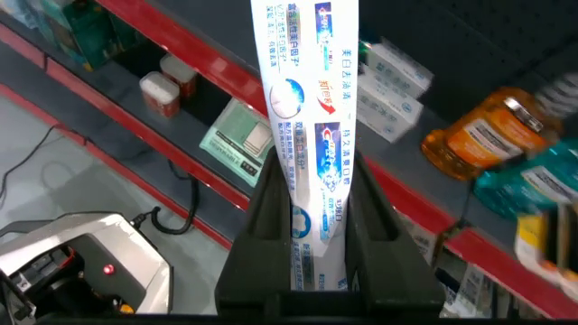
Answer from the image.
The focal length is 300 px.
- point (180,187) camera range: 43 inches.
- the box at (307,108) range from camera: 3 inches.
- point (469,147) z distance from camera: 14 inches.
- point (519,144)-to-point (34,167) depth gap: 32 inches.
